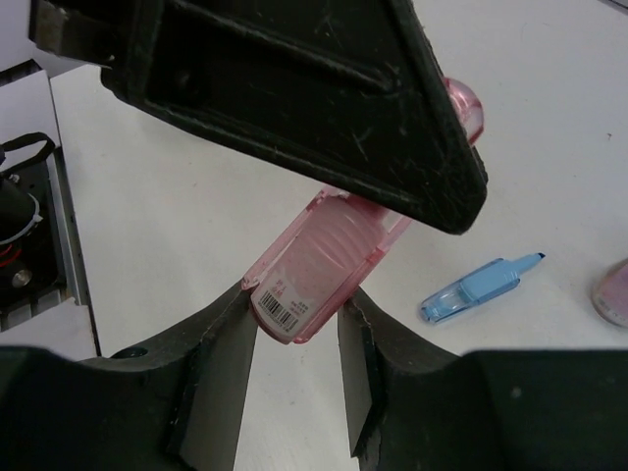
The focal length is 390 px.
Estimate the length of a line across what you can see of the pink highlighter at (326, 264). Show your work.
Physical size ≈ 2.8 cm
Opposite edges: (287, 229), (354, 290)
Size in pixels = sqrt((354 - 287)^2 + (290 - 229)^2) = 91 px
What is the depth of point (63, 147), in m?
0.487
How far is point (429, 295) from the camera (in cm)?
32.4
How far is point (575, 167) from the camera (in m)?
0.368
